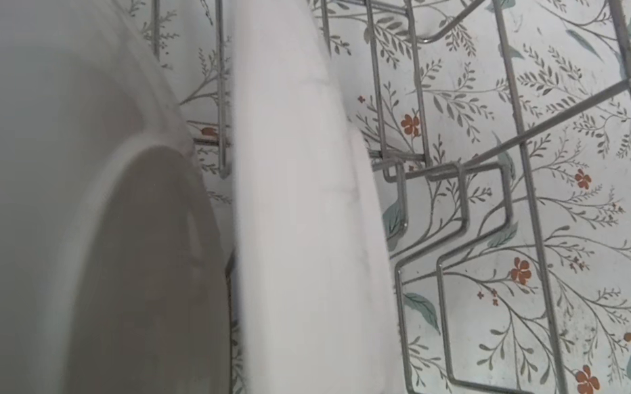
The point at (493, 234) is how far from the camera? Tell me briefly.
Estimated at 0.261 meters.
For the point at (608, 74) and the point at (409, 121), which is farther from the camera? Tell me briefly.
The point at (608, 74) is farther.
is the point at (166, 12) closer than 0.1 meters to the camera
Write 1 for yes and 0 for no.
0
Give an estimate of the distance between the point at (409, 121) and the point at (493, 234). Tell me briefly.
approx 0.081 meters
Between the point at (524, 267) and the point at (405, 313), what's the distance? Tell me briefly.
Straight line: 0.087 meters.
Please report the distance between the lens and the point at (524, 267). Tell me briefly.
That's 0.262 meters.
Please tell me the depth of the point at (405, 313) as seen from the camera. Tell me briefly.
About 0.231 meters from the camera.
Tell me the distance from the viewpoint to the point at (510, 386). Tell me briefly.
The point at (510, 386) sits about 0.238 meters away.
